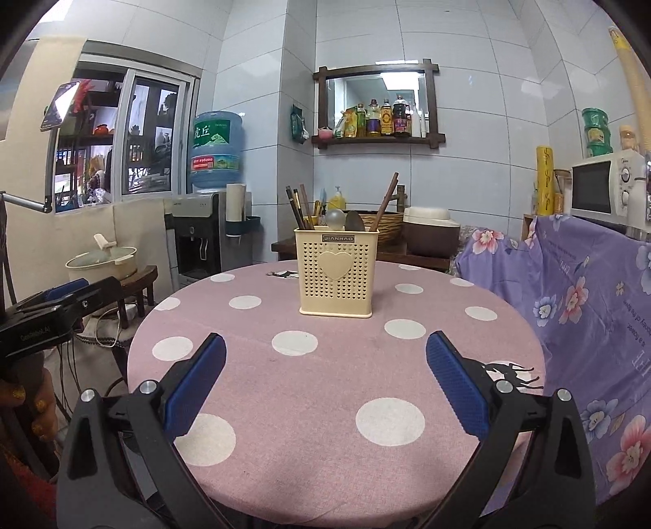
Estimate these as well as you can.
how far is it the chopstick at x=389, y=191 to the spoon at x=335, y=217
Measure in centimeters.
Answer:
11.2 centimeters
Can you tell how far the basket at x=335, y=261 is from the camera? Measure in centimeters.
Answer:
41.9 centimeters
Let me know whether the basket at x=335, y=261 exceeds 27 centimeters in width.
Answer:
No
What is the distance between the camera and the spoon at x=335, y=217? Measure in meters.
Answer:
0.439 meters
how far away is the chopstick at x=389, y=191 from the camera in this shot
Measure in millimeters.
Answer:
437 millimeters
